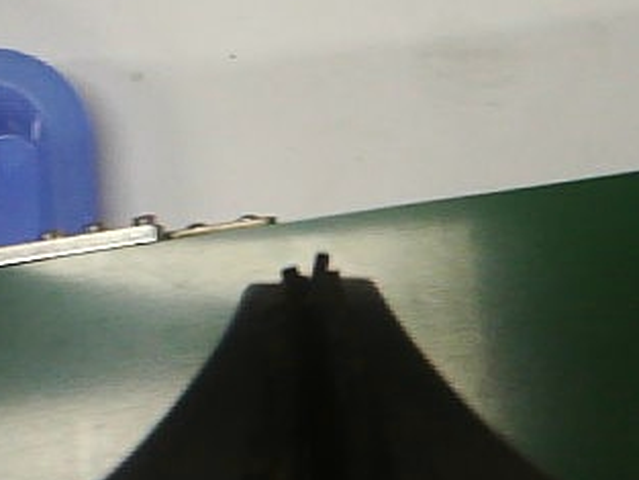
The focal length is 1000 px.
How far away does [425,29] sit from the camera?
0.375 meters

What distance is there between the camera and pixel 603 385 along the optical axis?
29.2 cm

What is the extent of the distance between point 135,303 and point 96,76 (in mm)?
115

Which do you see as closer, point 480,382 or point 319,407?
point 319,407

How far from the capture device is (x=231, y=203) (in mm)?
364

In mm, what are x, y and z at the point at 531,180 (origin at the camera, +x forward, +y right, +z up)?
(367, 77, 22)

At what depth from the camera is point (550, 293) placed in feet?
0.970

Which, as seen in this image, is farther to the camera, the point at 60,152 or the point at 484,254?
the point at 60,152

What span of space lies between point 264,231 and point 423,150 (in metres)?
0.095

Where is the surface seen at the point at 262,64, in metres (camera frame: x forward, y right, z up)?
(0.373, -0.022, 0.066)

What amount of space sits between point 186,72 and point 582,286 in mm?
166

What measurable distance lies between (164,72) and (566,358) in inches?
7.04

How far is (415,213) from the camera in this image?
298mm

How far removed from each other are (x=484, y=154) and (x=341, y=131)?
53mm

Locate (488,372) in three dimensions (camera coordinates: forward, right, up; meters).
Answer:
(0.293, 0.048, -0.037)

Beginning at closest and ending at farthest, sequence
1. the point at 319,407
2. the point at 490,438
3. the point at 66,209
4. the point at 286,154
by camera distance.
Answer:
the point at 490,438, the point at 319,407, the point at 66,209, the point at 286,154

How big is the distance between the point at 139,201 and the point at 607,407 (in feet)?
0.571

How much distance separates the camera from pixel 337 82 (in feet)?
1.220

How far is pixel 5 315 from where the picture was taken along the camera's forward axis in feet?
0.958

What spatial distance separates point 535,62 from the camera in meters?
0.373

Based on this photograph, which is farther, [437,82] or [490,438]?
[437,82]

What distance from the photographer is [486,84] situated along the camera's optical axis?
1.220 feet

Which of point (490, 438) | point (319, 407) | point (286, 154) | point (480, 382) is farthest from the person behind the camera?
point (286, 154)
